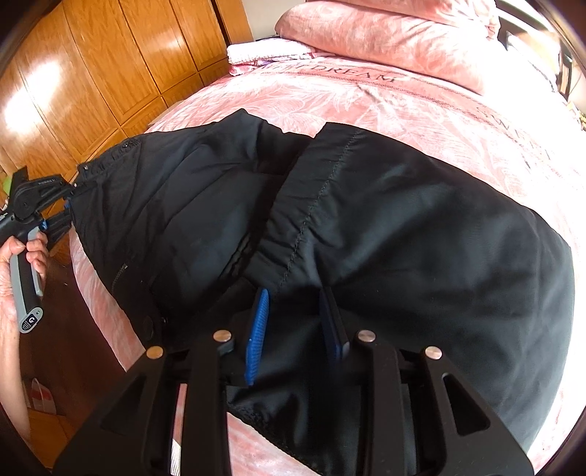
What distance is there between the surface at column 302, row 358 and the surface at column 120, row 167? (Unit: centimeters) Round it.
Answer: It's about 34 cm.
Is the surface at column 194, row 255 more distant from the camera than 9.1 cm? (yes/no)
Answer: Yes
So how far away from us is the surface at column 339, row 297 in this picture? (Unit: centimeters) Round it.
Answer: I'd estimate 11 cm.
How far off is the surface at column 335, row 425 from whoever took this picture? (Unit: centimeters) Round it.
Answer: Around 8 cm.
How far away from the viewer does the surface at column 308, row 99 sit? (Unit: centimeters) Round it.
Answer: Roughly 32 cm from the viewpoint.
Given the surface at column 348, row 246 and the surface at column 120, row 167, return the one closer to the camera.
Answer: It's the surface at column 348, row 246.
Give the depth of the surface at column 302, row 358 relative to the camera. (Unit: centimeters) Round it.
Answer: It's 10 cm away.
